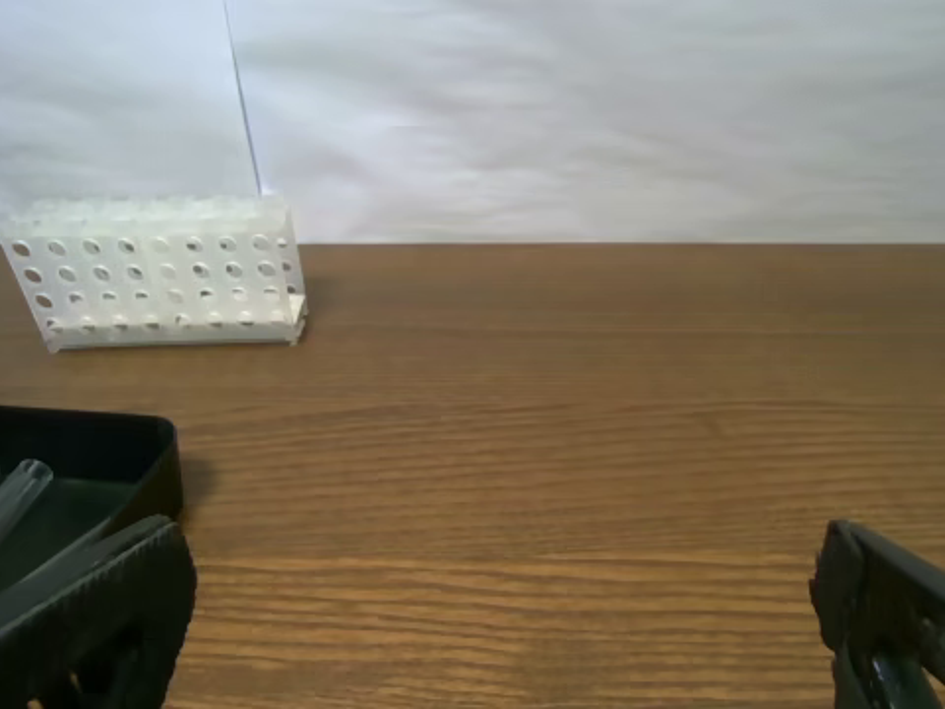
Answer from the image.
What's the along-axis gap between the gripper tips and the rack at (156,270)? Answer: 33.5 cm
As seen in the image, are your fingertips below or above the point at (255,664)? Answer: above
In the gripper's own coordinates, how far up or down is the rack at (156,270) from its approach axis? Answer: down 7.9 cm
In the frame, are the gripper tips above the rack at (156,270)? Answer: no
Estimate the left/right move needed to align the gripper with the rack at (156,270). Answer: left 24.0 cm
